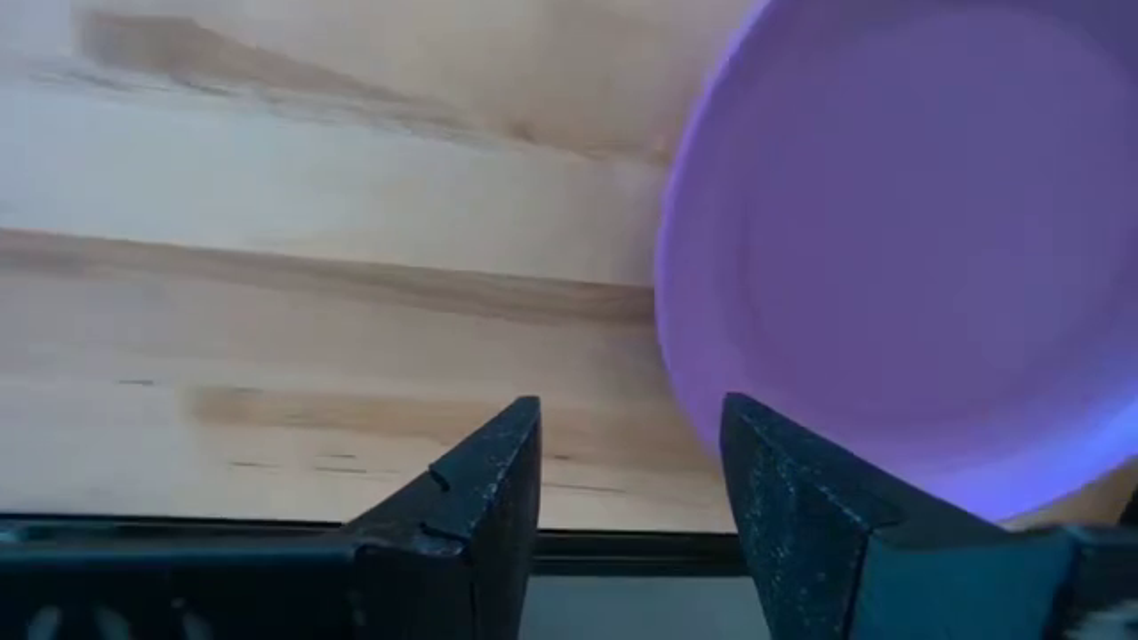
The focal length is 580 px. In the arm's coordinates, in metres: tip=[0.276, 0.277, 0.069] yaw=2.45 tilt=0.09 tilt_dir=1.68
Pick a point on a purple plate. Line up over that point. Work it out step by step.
Purple plate: pixel (898, 249)
Where the gripper would land: (597, 277)
Gap right in the picture ~ 0.095 m
Gap up in the picture ~ 0.008 m
Picture right, in the arm's axes = (cos(yaw), sin(yaw)) = (cos(2.45), sin(2.45)) = (-0.770, 0.638)
Picture up, in the arm's axes = (-sin(yaw), cos(yaw)) = (-0.638, -0.770)
Move = gap right * picture right + gap up * picture up = 0.095 * (-0.770, 0.638) + 0.008 * (-0.638, -0.770) = (-0.078, 0.054) m
Target = tip + move = (0.276, 0.277) + (-0.078, 0.054) = (0.198, 0.331) m
Distance to move = sqrt((-0.078)**2 + 0.054**2) = 0.095 m
Already lined up (within 0.02 m)? 0.095 >= 0.02, so no
